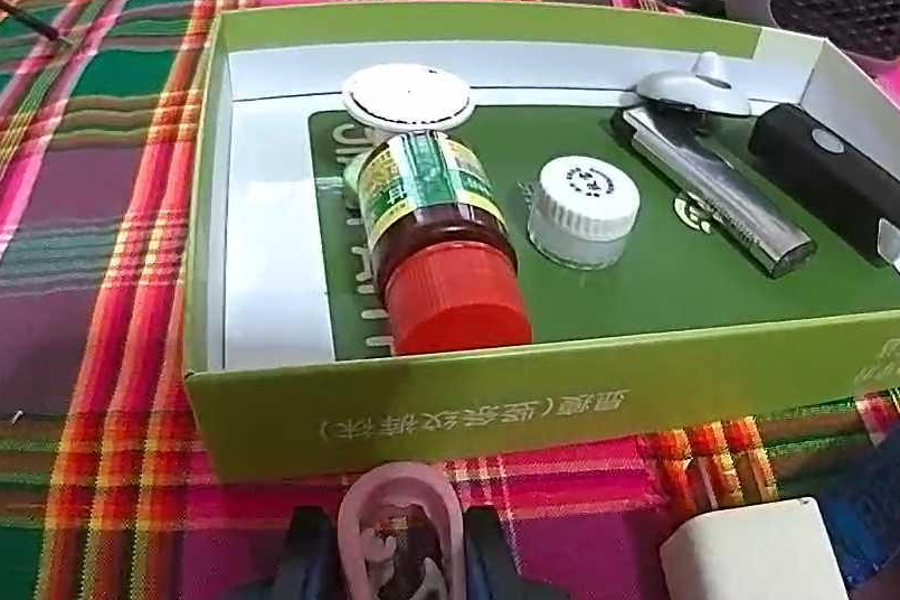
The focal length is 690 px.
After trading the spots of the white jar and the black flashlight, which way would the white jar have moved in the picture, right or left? right
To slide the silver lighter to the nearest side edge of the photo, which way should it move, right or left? right
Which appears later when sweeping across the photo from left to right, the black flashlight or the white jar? the black flashlight
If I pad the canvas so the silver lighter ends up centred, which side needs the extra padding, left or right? right
